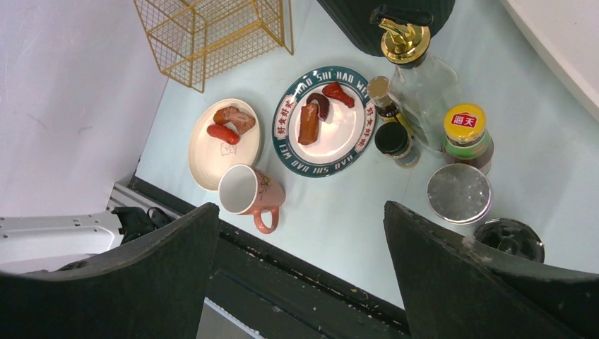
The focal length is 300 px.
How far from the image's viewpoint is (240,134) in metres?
0.631

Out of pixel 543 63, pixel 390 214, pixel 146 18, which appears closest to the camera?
pixel 390 214

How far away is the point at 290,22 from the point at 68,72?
52.4 cm

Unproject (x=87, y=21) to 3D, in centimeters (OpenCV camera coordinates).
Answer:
(-49.9, -34.7, 69.8)

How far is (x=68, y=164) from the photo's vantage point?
73.6 cm

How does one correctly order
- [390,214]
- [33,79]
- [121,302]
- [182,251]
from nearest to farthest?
1. [121,302]
2. [182,251]
3. [390,214]
4. [33,79]

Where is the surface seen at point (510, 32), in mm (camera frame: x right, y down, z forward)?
(295, -195, 425)

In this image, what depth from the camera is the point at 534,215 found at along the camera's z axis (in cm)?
37.2

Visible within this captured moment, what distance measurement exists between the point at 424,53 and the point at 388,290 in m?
0.345

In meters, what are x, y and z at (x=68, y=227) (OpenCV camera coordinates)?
(-0.368, 0.090, 0.474)

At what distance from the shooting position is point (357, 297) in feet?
1.556

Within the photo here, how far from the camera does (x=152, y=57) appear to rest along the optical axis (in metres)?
0.840

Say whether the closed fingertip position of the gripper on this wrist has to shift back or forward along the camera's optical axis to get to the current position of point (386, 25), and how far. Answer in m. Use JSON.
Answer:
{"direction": "forward", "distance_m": 0.055}

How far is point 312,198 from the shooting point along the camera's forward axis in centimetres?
53.1

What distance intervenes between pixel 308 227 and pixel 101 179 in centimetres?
62.2

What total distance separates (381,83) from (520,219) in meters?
0.247

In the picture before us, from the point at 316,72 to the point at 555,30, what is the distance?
13.61 inches

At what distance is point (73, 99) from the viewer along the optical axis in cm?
71.3

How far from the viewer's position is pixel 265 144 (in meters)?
0.604

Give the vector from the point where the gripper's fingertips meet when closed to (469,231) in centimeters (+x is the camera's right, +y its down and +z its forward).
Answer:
(19.6, 5.4, 20.3)

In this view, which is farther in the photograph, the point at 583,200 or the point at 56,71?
the point at 56,71

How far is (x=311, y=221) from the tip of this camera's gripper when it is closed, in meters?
0.381

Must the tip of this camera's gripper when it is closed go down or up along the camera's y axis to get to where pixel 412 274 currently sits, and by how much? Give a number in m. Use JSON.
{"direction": "down", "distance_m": 0.021}

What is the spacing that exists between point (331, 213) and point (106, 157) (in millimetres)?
654

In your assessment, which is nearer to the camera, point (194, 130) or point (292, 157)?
point (292, 157)

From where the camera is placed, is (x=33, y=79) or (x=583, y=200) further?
(x=33, y=79)

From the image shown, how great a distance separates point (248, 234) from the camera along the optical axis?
599mm
